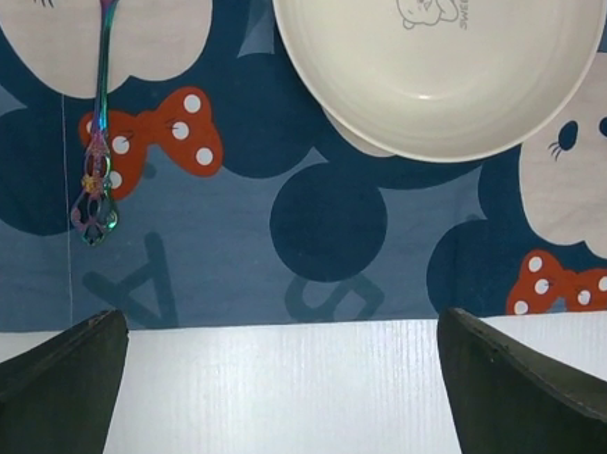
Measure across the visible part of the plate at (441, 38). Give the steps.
True size ≈ 18.8 cm
Opposite edges: (284, 40), (599, 40)
Size in the image = 599 − 284 = 315 px
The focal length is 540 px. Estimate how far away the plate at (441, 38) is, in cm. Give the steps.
Distance = focal length × true size ÷ size in the image = 540 × 18.8 ÷ 315 = 32.2 cm
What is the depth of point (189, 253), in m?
0.318
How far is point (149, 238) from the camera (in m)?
0.314
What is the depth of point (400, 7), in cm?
32.0
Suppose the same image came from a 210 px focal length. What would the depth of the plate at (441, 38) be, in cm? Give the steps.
Distance = focal length × true size ÷ size in the image = 210 × 18.8 ÷ 315 = 12.5 cm
